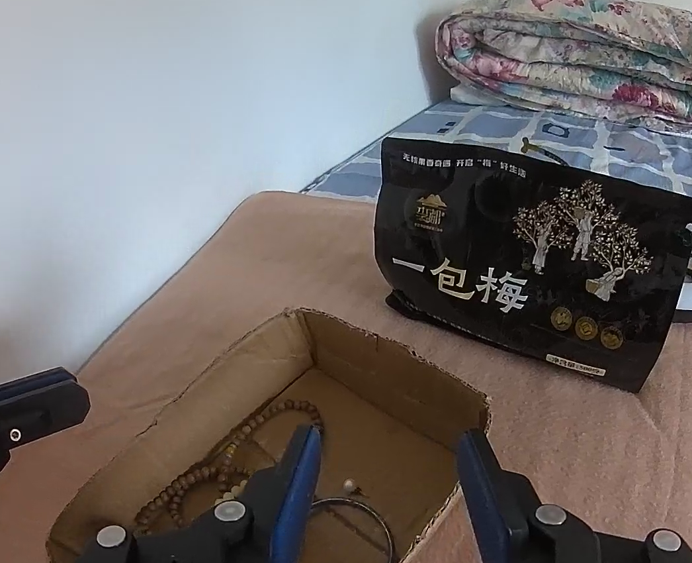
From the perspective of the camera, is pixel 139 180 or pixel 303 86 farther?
pixel 303 86

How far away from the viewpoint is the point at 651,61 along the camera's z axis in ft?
2.027

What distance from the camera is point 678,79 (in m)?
0.596

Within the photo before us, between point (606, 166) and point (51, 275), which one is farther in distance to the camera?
point (606, 166)

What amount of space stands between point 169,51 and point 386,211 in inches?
14.27

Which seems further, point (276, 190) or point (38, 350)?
point (276, 190)

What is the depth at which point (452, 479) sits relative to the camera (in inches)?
8.76

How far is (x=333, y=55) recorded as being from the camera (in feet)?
2.191

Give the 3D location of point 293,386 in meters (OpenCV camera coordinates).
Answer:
(-0.042, 0.081, 0.308)

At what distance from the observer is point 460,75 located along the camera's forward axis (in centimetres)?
89.1

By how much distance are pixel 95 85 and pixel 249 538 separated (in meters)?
0.478

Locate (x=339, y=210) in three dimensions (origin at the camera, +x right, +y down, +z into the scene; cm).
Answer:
(-1.0, -9.2, 52.3)

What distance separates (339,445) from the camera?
0.260m

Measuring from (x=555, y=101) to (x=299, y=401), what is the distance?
2.999 feet

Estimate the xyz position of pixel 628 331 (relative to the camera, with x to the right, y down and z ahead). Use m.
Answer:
(0.186, 0.028, 0.221)

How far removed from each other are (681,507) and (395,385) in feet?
0.707

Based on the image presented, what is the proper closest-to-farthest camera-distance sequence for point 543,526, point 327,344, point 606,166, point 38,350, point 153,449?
point 543,526, point 153,449, point 327,344, point 38,350, point 606,166

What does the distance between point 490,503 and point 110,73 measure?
0.512 metres

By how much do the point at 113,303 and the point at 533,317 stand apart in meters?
0.450

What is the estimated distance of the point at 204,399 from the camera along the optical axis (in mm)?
261

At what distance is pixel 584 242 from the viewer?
0.232 m

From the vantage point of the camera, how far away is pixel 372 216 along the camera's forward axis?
1.632ft

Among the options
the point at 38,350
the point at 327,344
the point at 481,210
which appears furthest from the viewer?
the point at 38,350
